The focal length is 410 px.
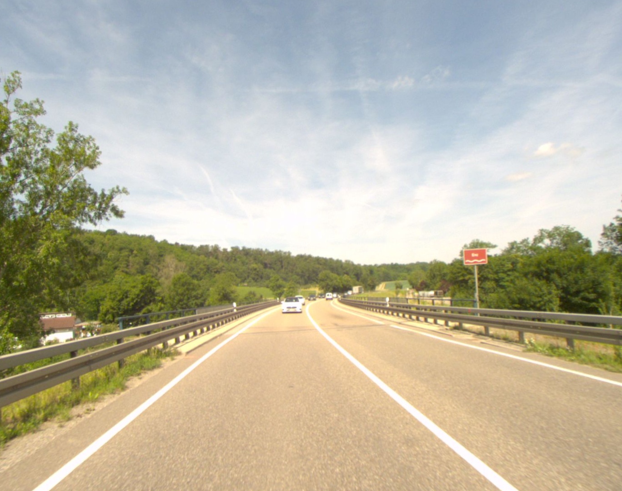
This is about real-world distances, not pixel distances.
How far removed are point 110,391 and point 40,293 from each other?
91.4 feet

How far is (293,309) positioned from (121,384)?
3100 centimetres

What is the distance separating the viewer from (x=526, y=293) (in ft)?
143

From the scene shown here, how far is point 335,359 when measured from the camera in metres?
10.2

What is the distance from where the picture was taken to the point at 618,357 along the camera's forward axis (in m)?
8.92

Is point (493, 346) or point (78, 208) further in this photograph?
point (78, 208)

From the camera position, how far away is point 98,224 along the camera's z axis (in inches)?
1058

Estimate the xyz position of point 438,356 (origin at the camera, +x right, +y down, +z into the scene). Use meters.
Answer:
(3.21, 2.88, 10.65)

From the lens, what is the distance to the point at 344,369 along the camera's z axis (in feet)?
29.2

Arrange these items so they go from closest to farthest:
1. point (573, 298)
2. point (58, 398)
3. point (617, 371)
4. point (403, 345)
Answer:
point (58, 398) < point (617, 371) < point (403, 345) < point (573, 298)

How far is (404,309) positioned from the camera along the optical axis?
23921 millimetres

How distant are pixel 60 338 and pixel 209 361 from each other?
79661mm

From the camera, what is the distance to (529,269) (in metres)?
47.1

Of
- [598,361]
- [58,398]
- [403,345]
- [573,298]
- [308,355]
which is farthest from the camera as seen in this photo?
[573,298]

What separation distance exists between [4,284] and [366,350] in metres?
27.7

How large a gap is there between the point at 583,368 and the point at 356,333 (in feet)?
30.6

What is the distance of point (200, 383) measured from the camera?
25.1ft

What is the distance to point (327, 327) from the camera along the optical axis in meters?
20.9

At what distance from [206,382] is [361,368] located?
338cm

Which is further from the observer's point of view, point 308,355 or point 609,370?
point 308,355

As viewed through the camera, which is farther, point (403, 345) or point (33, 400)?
point (403, 345)

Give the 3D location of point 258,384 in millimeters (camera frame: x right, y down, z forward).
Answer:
(-1035, 2643, 7467)

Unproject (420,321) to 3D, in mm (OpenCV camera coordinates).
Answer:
(5411, 3985, 21302)
